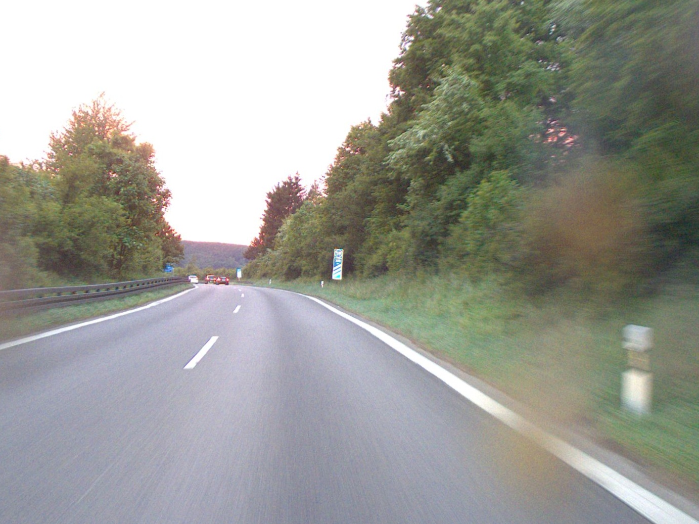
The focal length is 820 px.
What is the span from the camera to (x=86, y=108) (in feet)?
242

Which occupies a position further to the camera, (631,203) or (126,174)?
(126,174)

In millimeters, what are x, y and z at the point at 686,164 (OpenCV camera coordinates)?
(6625, -1826, 16346)

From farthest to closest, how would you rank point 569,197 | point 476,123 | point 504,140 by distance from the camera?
point 476,123, point 504,140, point 569,197

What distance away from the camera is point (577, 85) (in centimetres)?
2002

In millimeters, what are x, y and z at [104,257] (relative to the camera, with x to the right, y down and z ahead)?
(-14744, -240, 48686)

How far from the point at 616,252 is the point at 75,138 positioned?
6118cm

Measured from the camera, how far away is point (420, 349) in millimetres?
16265

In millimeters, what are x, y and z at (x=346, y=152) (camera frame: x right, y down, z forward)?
(-295, -9863, 77316)

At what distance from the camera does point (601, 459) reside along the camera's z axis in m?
6.89

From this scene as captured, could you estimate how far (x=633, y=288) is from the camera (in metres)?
15.6

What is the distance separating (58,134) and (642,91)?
6345 cm

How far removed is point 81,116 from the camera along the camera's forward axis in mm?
74122

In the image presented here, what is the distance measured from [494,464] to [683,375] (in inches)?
155

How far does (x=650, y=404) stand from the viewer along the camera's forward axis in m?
8.97

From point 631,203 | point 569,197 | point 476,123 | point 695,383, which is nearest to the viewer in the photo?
point 695,383

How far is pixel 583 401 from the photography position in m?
9.27

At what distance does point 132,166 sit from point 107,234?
12.0 metres

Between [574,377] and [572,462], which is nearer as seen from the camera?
[572,462]

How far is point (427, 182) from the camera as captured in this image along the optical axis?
41957 mm

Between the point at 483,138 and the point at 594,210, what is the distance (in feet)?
61.0

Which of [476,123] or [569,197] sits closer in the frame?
[569,197]

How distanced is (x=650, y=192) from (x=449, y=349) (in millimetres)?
4979
